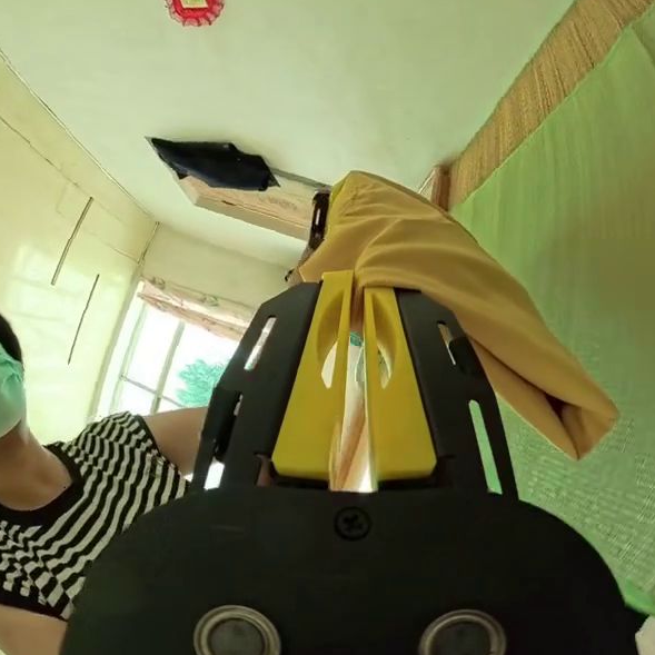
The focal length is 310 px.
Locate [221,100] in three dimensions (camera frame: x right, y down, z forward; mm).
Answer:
(-454, -896, 1019)

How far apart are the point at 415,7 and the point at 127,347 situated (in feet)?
12.896

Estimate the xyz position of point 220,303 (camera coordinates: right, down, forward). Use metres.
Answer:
(-1.086, -0.228, 3.083)

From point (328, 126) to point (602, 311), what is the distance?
42.89 inches

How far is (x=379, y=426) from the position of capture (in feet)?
0.234

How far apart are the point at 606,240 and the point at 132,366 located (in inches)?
159.28

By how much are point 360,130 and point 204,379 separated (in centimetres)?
297.1

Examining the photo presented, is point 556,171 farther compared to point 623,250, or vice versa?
point 556,171

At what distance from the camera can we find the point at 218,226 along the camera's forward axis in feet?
8.538

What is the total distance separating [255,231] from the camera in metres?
2.452

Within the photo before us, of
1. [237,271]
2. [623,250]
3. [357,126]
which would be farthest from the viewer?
[237,271]

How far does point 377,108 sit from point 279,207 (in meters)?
1.199

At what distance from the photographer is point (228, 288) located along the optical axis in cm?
311.5

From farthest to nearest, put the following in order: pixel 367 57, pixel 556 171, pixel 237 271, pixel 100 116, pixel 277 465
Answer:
pixel 237 271, pixel 100 116, pixel 367 57, pixel 556 171, pixel 277 465

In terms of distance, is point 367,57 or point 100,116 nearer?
point 367,57

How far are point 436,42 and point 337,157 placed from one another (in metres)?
0.680

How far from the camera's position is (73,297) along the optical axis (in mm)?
2384

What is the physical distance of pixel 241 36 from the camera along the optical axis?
68.3 centimetres

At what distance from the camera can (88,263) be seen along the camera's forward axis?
2.415 meters

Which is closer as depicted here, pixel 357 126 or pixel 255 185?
pixel 357 126

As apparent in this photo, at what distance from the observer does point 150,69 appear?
887mm

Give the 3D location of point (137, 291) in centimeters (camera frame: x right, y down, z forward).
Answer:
(-212.5, -33.5, 313.9)

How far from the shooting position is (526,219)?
1.537 feet
